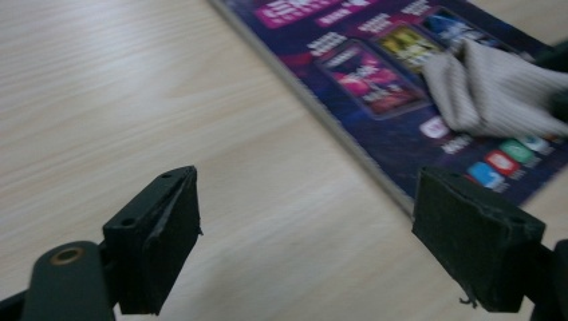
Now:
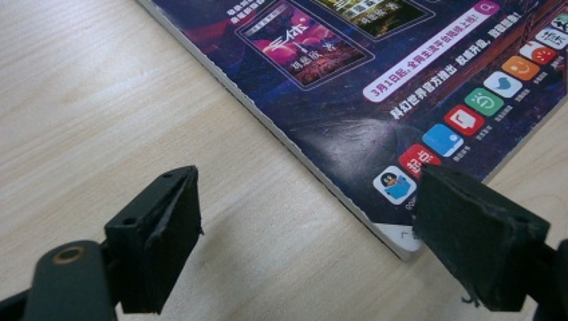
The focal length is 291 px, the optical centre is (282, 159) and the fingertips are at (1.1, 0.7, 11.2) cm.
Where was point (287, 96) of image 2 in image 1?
[362, 122]
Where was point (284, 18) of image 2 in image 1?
[358, 58]
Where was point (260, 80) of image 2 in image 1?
[341, 106]
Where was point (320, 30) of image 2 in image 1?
[387, 72]
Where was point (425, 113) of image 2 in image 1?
[469, 151]
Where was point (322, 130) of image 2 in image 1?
[390, 152]
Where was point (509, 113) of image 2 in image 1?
[536, 162]
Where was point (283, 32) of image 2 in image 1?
[356, 70]
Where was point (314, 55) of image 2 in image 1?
[382, 92]
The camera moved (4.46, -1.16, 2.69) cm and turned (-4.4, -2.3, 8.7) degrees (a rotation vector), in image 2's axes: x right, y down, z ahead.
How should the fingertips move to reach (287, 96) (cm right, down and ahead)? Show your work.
Match in image 1: (362, 122)
Lens distortion: small
Corrected for the turn = (362, 122) rotated by (4.4, 2.3, -8.7) degrees = (367, 86)
Shift in x = 367 - 287 = 80 px
Pixels from centre = 367 - 282 = 85 px
Depth = (focal length * move right - pixels from centre * move ahead) / shift = (291 * 4.46 - 85 * 2.69) / 80 = (1297.86 - 228.65) / 80 = 1069.21 / 80 = 13.4 cm
Right of the camera = (x - centre x) * depth / focal length = (287 - 282) * 13.4 / 291 = 0.2 cm
Down from the camera = (y - centre y) * depth / focal length = (96 - 159) * 13.4 / 291 = -2.9 cm
From the fingertips = (right, down, depth) - fingertips = (0.2, -2.9, 13.4) - (1.1, 0.7, 11.2) = (-0.9, -3.6, 2.2) cm
Between the fingers? no
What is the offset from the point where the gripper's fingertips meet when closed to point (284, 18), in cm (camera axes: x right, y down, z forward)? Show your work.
Match in image 1: (358, 58)
Lens distortion: small
Corrected for the turn = (358, 58) rotated by (4.4, 2.3, -8.7) degrees = (355, 19)
Shift in x = 355 - 284 = 71 px
Pixels from centre = 355 - 282 = 73 px
Depth = (focal length * move right - pixels from centre * move ahead) / shift = (291 * 4.46 - 73 * 2.69) / 71 = (1297.86 - 196.37) / 71 = 1101.49 / 71 = 15.5 cm
Right of the camera = (x - centre x) * depth / focal length = (284 - 282) * 15.5 / 291 = 0.1 cm
Down from the camera = (y - centre y) * depth / focal length = (18 - 159) * 15.5 / 291 = -7.5 cm
From the fingertips = (right, down, depth) - fingertips = (0.1, -7.5, 15.5) - (1.1, 0.7, 11.2) = (-1.0, -8.2, 4.3) cm
Between the fingers? no
